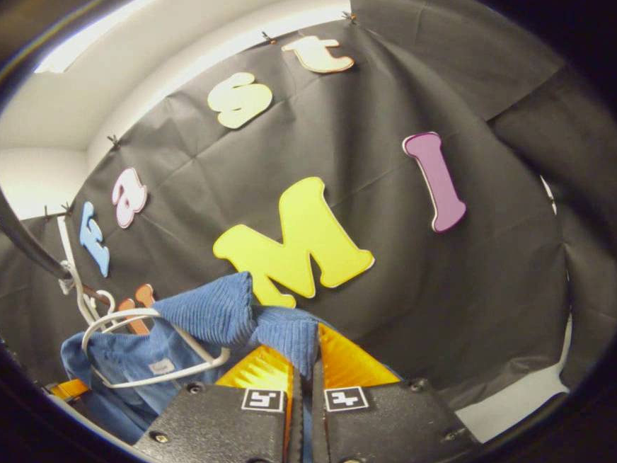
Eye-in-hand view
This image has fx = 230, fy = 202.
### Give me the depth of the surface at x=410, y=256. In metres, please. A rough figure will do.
0.52 m or so.

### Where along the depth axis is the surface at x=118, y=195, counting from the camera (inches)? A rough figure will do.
It's 25 in away.

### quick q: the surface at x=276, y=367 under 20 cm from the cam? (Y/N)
Y.

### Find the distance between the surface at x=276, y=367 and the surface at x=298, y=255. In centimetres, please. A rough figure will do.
approx 45 cm

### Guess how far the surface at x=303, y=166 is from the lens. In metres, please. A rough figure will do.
It's roughly 0.56 m from the lens.

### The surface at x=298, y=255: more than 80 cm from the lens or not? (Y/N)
N.

